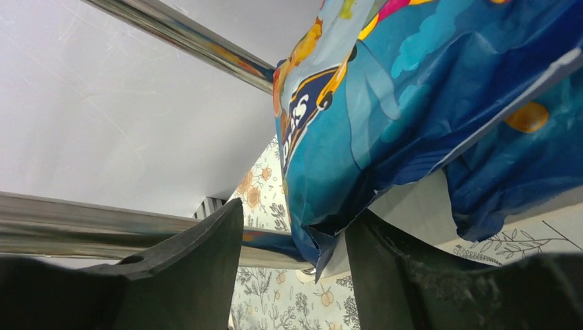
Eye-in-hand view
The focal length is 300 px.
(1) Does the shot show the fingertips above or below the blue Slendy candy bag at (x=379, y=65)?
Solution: Below
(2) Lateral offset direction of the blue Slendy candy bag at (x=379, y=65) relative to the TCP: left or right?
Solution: Right
